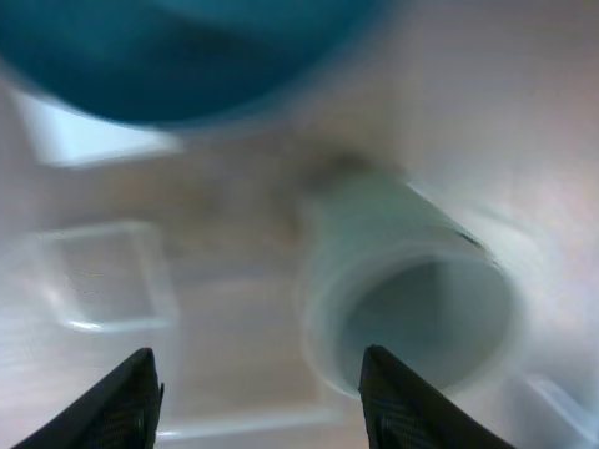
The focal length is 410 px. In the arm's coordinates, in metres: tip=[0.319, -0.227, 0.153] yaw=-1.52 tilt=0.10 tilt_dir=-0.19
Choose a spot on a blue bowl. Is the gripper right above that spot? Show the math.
Blue bowl: at (161, 62)
Going straight down, the gripper lands at: (257, 188)
Error right in the image ≈ -0.046 m
Error up in the image ≈ 0.069 m
Image right, in the arm's axes = (cos(yaw), sin(yaw)) = (cos(-1.52), sin(-1.52)) = (0.051, -0.999)
Image up, in the arm's axes = (-sin(yaw), cos(yaw)) = (0.999, 0.051)
Move = error right × image right + error up × image up = -0.046 × (0.051, -0.999) + 0.069 × (0.999, 0.051) = (0.067, 0.049) m
Target = tip + move = (0.319, -0.227) + (0.067, 0.049) = (0.386, -0.178) m
Distance to move = √(0.067² + 0.049²) = 0.083 m
Lined up (within 0.02 m)? 0.083 ≥ 0.02, so no
